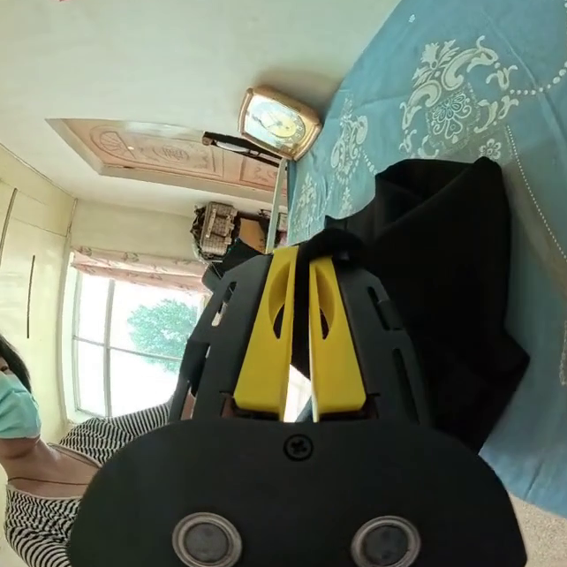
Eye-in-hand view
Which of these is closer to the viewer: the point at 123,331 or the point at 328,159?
The point at 328,159.
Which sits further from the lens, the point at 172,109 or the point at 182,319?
The point at 182,319.
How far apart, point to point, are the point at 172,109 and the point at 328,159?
Around 96cm.
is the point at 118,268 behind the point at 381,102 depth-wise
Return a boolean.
True
